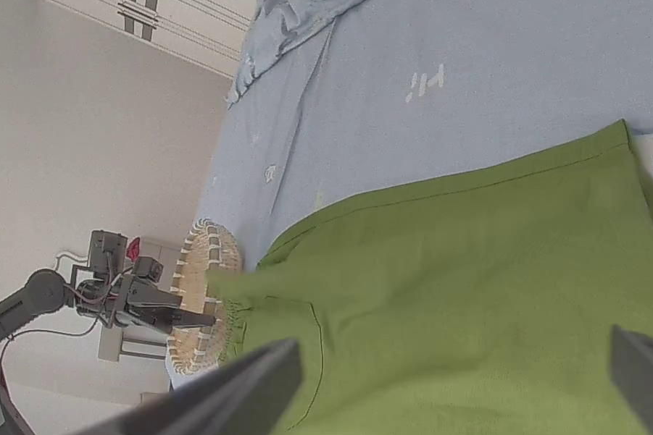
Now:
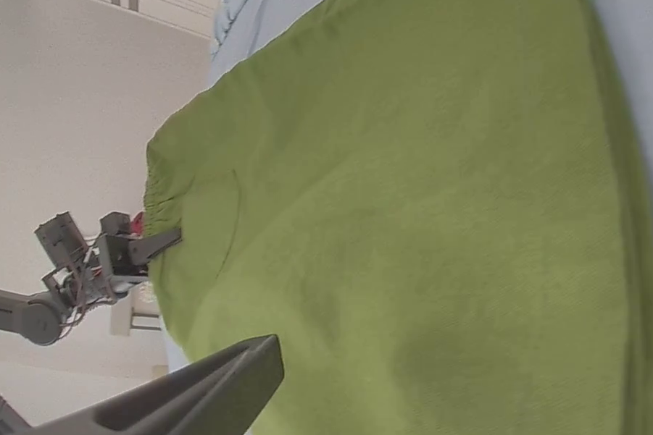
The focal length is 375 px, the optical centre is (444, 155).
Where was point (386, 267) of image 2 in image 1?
out of view
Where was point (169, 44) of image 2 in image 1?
[179, 76]
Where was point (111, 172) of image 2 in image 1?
[112, 192]
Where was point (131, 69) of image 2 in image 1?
[140, 98]
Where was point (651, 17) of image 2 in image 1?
out of view
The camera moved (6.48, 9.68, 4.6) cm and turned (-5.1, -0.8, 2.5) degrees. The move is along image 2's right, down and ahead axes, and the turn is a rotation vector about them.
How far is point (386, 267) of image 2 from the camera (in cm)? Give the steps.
Match in image 1: out of view, so can't triangulate
Depth ≈ 11.3 cm
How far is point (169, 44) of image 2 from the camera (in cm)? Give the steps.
Match in image 1: (179, 76)
Lens distortion: too large to triangulate
Depth ≈ 213.0 cm
